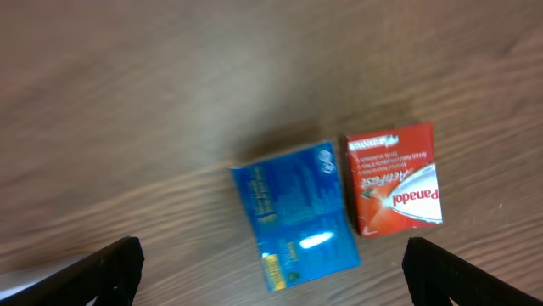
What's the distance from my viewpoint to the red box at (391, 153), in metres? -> 0.215 m
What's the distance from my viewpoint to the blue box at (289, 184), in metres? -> 0.214 m
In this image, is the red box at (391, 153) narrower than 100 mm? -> yes
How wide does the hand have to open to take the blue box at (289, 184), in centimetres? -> 7.5 cm
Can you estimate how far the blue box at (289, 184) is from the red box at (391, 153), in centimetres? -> 8.3 cm
